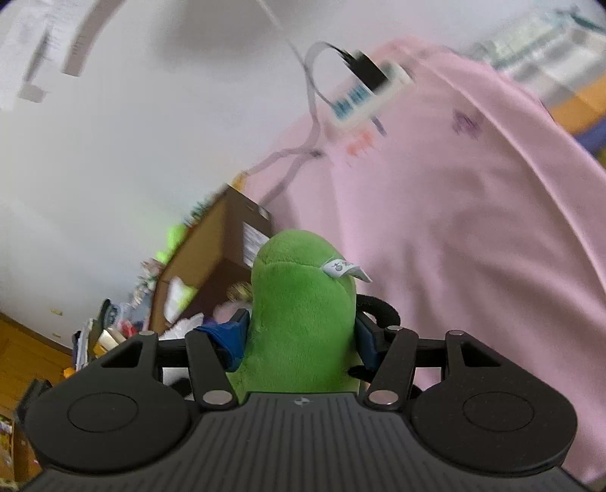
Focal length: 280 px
which one closer to camera, pixel (418, 84) or pixel (449, 159)?
Pixel (449, 159) is closer to the camera.

From where the camera sits, does pixel (423, 85) lie nearer than pixel (83, 137)?
yes

Which is farther out, pixel (520, 95) or pixel (244, 241)?
Pixel (244, 241).

How far away from the viewer does pixel (101, 288) sit in centimeters?
It's 113.0cm away.

